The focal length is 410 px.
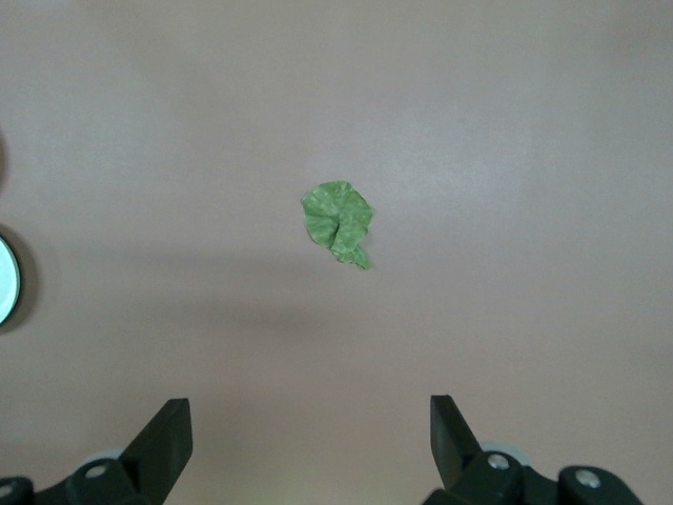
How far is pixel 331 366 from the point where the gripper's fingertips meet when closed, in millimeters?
512

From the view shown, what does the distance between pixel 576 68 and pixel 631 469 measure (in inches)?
25.14

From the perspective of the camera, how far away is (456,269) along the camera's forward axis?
0.631m

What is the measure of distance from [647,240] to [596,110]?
210mm

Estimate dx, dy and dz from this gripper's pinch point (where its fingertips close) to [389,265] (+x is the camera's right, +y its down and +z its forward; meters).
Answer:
(0.089, -0.042, 0.472)

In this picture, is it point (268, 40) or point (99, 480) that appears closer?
point (99, 480)

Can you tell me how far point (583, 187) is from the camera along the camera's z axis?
1.991 ft

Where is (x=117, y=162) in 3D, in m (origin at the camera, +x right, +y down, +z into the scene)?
(-0.349, -0.144, 0.635)

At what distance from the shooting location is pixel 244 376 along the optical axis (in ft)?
2.199

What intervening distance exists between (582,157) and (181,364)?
708mm

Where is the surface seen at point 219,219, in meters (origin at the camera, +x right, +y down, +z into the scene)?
(-0.188, -0.055, 0.639)

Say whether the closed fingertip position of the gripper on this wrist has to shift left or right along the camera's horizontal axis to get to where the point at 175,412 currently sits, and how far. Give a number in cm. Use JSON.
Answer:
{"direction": "left", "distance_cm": 4.5}

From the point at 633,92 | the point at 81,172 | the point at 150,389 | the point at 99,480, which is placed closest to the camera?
the point at 99,480

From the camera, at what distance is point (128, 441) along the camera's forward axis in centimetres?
69.5

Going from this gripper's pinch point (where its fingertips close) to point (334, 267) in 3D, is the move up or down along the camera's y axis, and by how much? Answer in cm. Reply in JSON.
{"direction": "up", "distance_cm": 3.8}

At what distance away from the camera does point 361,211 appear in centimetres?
62.5

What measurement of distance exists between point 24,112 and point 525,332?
858 millimetres

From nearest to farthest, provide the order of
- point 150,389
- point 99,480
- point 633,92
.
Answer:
point 99,480 → point 633,92 → point 150,389

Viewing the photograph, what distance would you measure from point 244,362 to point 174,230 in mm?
241

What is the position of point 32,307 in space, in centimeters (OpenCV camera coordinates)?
(-51.3, 8.9, 67.2)

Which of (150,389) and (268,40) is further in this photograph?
(150,389)

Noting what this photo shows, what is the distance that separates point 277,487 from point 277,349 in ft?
0.811

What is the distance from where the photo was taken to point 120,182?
639mm

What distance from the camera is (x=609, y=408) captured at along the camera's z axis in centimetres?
64.7

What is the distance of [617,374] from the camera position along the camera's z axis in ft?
2.098

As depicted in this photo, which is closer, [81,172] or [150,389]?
[81,172]

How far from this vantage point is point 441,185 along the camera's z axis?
0.617 m
